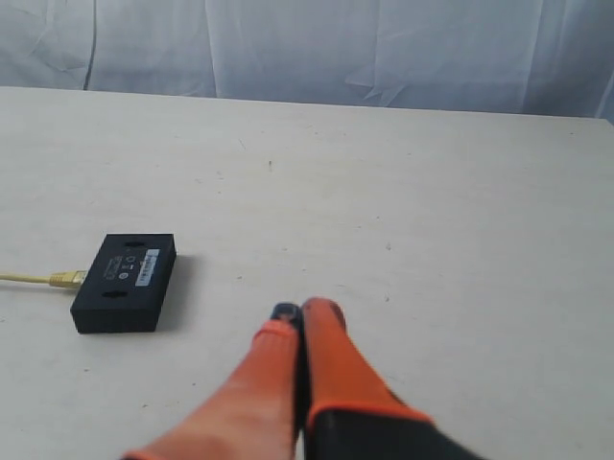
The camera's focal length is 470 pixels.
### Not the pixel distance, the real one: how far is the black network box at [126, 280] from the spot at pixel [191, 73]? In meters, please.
0.479

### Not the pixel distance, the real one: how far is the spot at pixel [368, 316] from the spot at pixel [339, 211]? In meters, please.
0.134

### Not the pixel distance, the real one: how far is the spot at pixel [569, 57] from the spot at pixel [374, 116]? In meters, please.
0.278

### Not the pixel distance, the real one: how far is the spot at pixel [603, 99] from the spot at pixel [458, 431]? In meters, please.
0.596

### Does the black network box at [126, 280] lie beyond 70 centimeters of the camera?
No.

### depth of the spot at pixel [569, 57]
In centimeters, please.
64.9

